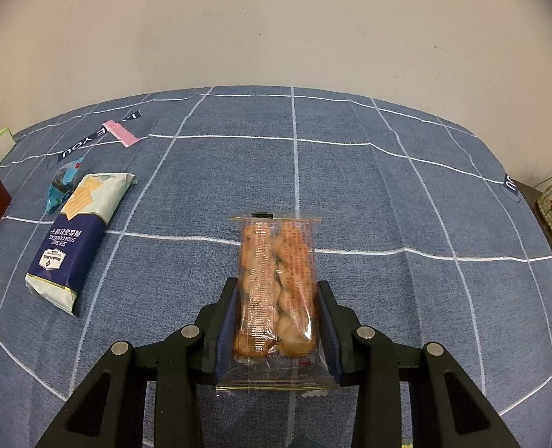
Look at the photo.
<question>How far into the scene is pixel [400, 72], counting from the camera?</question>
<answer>I'd estimate 28.7 centimetres.</answer>
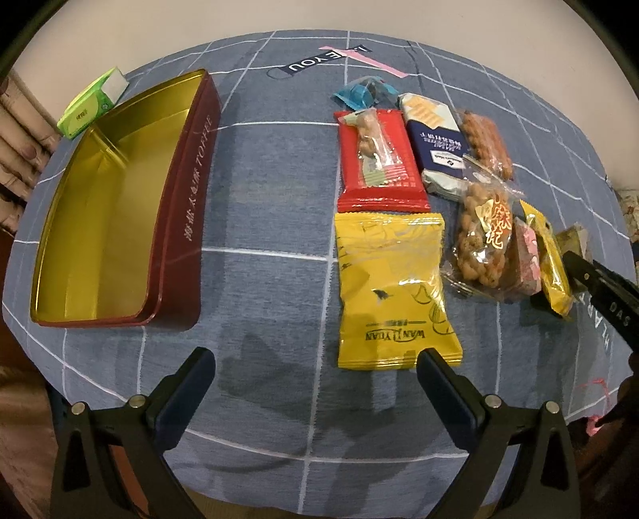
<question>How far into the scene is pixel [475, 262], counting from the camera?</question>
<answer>I'd estimate 13.0 centimetres.</answer>
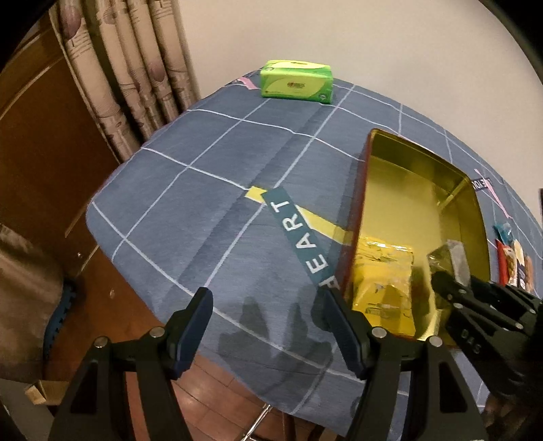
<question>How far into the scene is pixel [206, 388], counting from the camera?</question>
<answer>I'd estimate 52.8 centimetres.</answer>
